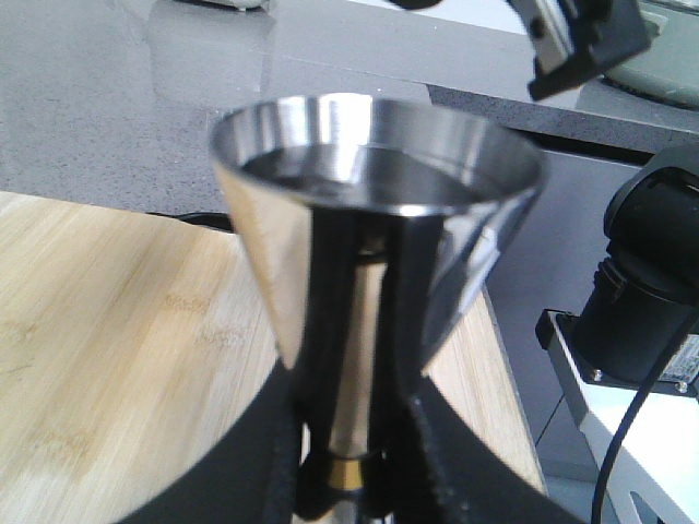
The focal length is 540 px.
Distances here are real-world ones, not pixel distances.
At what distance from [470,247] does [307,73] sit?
25.50 inches

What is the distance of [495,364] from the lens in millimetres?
247

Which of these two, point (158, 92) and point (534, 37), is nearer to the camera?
point (534, 37)

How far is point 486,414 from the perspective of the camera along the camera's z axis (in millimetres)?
221

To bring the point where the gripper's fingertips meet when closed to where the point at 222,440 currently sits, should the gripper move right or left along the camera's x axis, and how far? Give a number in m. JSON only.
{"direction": "left", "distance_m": 0.017}

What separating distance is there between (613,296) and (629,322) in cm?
2.1

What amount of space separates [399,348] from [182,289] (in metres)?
0.202

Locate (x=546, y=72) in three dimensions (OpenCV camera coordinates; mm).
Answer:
(109, -93, 301)

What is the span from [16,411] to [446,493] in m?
0.181

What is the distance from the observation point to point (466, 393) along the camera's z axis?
9.01 inches

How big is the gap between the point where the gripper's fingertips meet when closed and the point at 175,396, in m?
0.112

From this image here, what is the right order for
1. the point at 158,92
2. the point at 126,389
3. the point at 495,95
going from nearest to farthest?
the point at 126,389 < the point at 158,92 < the point at 495,95

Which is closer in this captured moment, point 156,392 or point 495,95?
point 156,392

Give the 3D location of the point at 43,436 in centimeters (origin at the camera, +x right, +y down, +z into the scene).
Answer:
(-10.3, 6.6, 18.2)

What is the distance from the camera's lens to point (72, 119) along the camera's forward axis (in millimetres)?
439

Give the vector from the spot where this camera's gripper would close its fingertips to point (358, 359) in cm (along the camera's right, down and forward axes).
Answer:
(0.2, -1.7, -4.3)

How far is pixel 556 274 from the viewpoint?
0.861m

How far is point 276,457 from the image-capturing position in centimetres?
7.1

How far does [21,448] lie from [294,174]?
0.150m

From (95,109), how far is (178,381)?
13.32 inches

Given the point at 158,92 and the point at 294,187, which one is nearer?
the point at 294,187

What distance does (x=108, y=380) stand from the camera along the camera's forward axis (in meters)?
0.206

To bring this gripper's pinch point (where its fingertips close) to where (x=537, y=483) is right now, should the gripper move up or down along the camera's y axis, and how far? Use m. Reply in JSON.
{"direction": "down", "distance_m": 0.057}

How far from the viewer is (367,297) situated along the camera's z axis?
6.5 centimetres

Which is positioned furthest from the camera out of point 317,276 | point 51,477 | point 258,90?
point 258,90

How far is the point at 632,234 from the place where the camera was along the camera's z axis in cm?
39.9

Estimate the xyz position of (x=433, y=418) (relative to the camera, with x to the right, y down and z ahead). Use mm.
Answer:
(12, 27, 81)
